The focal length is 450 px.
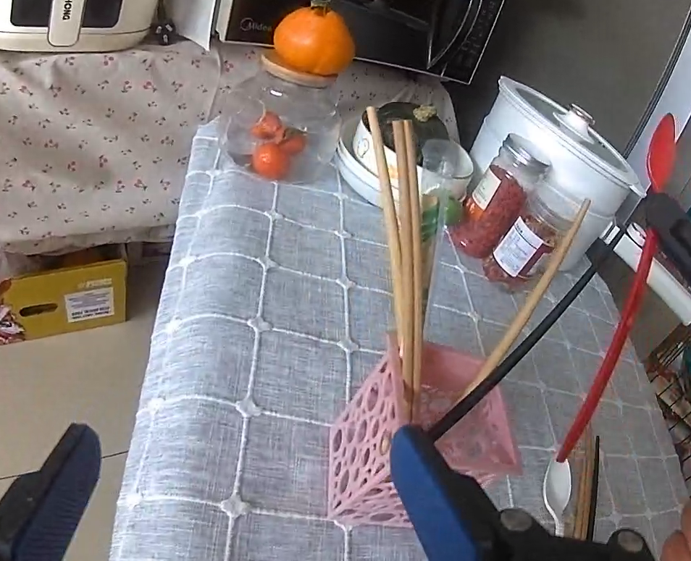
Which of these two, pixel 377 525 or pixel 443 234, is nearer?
pixel 377 525

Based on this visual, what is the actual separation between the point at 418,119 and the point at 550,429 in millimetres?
349

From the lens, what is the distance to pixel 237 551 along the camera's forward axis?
0.206 m

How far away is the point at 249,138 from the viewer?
17.79 inches

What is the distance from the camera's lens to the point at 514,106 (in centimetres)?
47.9

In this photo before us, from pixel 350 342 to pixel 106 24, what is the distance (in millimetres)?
428

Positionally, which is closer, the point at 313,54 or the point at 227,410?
the point at 227,410

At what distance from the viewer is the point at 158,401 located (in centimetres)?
27.0

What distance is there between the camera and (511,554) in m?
0.068

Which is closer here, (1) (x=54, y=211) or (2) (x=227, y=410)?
(2) (x=227, y=410)

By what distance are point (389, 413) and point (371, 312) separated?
0.564 ft

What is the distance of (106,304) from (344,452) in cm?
47.4

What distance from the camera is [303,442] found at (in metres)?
0.273

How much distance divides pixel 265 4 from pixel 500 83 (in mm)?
300

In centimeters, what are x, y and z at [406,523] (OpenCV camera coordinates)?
(4.6, 15.1, 25.2)

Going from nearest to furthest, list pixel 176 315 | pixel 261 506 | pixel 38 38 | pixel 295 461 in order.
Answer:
pixel 261 506 < pixel 295 461 < pixel 176 315 < pixel 38 38

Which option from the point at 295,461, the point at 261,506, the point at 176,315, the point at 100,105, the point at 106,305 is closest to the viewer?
the point at 261,506

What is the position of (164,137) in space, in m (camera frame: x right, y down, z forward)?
(-0.225, -0.190, 0.520)

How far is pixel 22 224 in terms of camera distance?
421 mm

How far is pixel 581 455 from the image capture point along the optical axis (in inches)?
14.25

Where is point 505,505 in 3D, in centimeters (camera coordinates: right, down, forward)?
(13.1, 16.4, 29.4)

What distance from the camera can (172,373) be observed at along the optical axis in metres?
0.281

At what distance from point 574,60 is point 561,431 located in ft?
2.157
